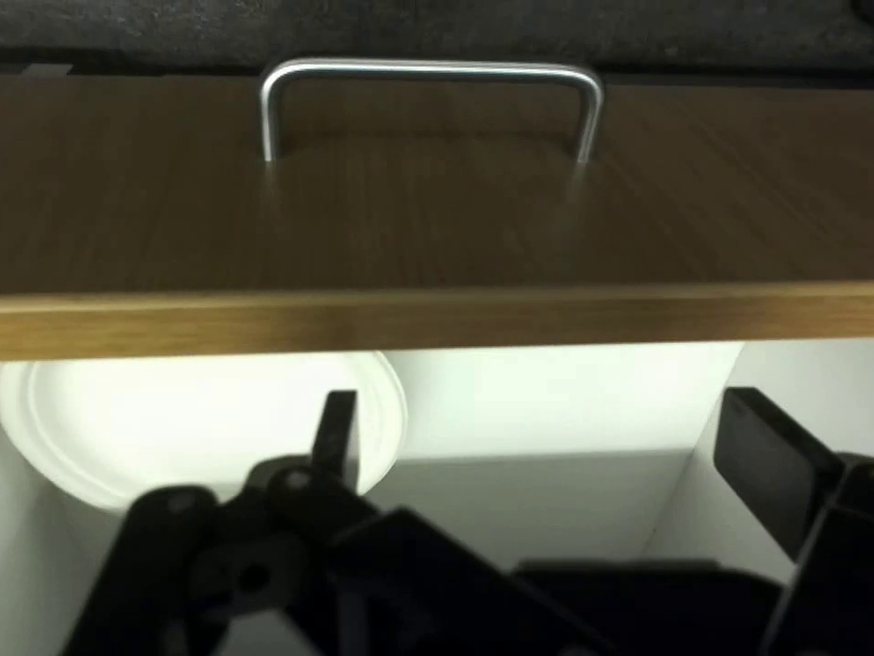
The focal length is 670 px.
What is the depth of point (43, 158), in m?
0.202
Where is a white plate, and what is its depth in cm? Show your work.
Position in the image: (184, 419)
Edge pixels: (10, 438), (403, 426)
Apparent span = sqrt((403 - 10)^2 + (438 - 426)^2) = 393 px
Real span ≈ 18.0 cm
Distance from the camera = focal length * real span / apparent span = 670 * 18.0 / 393 = 30.7 cm
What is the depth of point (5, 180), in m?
0.190
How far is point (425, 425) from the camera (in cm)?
37.2
